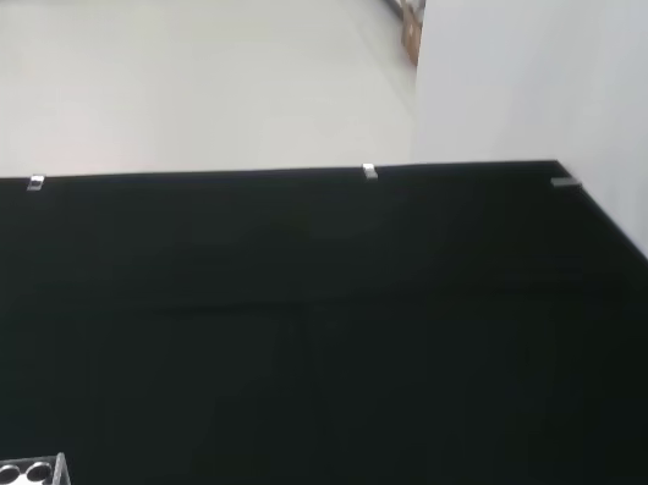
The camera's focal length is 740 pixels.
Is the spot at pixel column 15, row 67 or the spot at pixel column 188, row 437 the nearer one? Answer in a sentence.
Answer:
Of the two, the spot at pixel column 15, row 67 and the spot at pixel column 188, row 437, the one nearest the camera is the spot at pixel column 188, row 437.
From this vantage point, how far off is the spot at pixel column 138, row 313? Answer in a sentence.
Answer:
The spot at pixel column 138, row 313 appears at a camera distance of 2.9 feet.
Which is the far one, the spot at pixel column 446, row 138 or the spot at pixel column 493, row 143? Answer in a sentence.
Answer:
When the spot at pixel column 446, row 138 and the spot at pixel column 493, row 143 are compared by camera distance, the farther is the spot at pixel column 446, row 138.
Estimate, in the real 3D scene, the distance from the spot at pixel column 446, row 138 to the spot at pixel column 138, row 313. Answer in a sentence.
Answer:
The segment joining the spot at pixel column 446, row 138 and the spot at pixel column 138, row 313 has a length of 3.7 feet.
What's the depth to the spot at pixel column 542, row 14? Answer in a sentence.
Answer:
From the lens, the spot at pixel column 542, row 14 is about 4.1 feet away.
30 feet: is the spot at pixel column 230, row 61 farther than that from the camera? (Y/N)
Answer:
N
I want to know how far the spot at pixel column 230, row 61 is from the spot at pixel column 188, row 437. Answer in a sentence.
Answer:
The real-world distance between the spot at pixel column 230, row 61 and the spot at pixel column 188, row 437 is approximately 9.1 feet.
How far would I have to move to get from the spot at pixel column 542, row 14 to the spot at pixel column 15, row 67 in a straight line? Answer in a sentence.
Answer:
distance from the spot at pixel column 542, row 14 to the spot at pixel column 15, row 67 is roughly 8.1 feet
